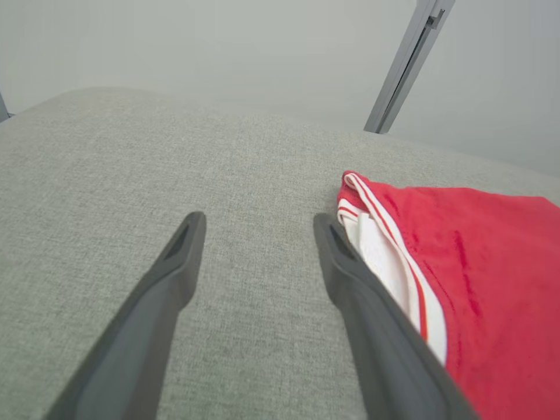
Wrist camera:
Say how far the point at (175,192) is from the point at (67,345). Report lengths in centimetres.

11.7cm.

Nearer to camera: the point at (67,345), or the point at (132,113)?

The point at (67,345).

Distance of the point at (555,121) from the lens? Report lengths in centimetres.

63.3cm.

Say how far the point at (239,94) is from the point at (555,121). Report lengths in centimetres.

71.5cm.

Is the point at (126,344) more distant from the camera than 10cm?

No.

Camera distance of the point at (239,94)? Report lengths in centimetres.

65.1cm.

